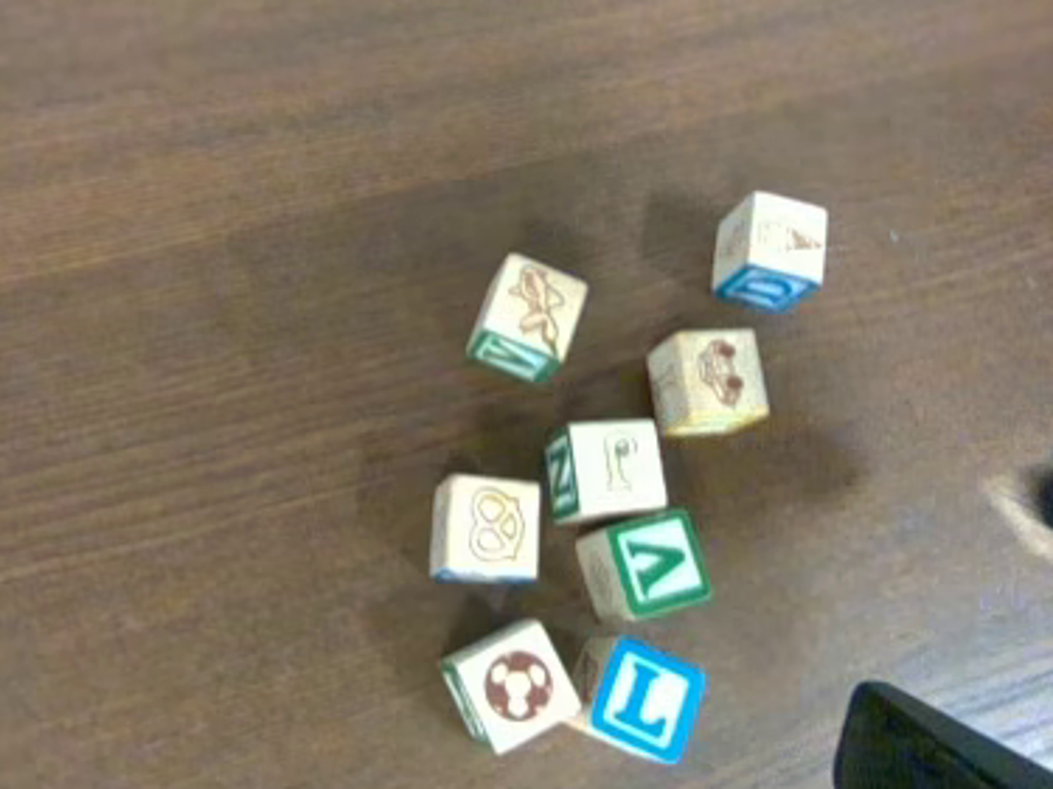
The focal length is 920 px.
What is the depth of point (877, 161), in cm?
38.8
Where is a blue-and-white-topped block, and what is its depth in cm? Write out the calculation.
Position in the image: (641, 686)
Edges: (617, 745), (655, 648)
Apparent size = sqrt((655 - 617)**2 + (745 - 648)**2) = 104 px
Actual size ~ 3.2 cm
Distance = focal length * actual size / apparent size = 920 * 3.2 / 104 = 28.3 cm
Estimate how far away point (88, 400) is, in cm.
31.4
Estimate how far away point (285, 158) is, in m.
0.349
